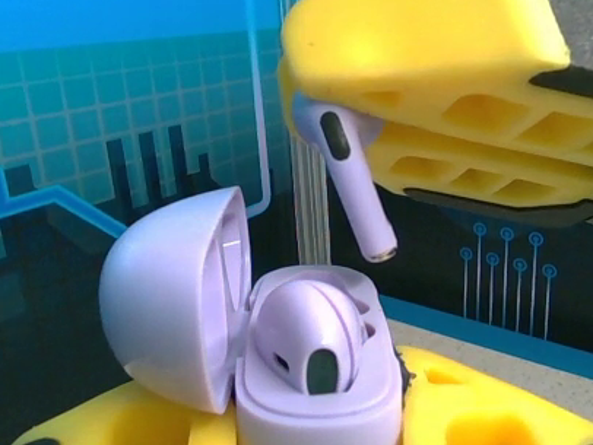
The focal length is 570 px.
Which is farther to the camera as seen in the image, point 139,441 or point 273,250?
point 273,250

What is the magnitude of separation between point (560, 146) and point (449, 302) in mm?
763

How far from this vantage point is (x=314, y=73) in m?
0.082

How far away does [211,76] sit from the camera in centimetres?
73.1

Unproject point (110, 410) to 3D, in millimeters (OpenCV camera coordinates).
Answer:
(-25, 25, 79)

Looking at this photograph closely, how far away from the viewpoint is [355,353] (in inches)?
3.00

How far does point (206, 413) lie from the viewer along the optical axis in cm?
7.8

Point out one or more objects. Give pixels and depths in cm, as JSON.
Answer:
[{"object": "open lavender case", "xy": [320, 444], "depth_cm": 6.9}]

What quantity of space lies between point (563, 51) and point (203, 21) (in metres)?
0.699

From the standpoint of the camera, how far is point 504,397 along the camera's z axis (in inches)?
3.12

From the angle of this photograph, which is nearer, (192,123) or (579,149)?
(579,149)

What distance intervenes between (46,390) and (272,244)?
14.50 inches

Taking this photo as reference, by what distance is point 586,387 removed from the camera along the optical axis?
0.632 m

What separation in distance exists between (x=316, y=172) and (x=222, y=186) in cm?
16.6

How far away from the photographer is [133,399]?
0.266ft

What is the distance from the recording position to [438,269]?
812 mm

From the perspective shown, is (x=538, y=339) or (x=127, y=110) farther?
(x=538, y=339)

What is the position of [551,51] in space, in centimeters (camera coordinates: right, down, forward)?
(3.1, -2.1, 6.7)
